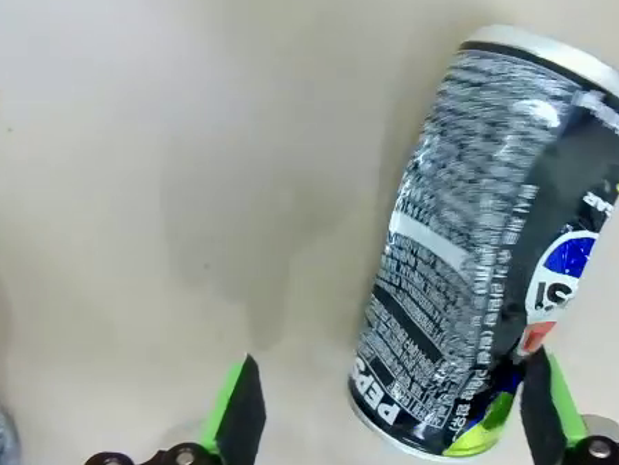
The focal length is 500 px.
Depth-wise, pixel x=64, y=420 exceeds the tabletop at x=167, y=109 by 3 centimetres.
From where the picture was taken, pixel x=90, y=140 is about 14 centimetres away.
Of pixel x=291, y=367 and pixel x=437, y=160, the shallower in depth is pixel x=437, y=160.
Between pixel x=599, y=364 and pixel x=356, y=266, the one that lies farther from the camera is pixel x=599, y=364.
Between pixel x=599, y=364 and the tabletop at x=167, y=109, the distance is 19 centimetres.
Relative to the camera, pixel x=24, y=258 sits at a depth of 15 centimetres.
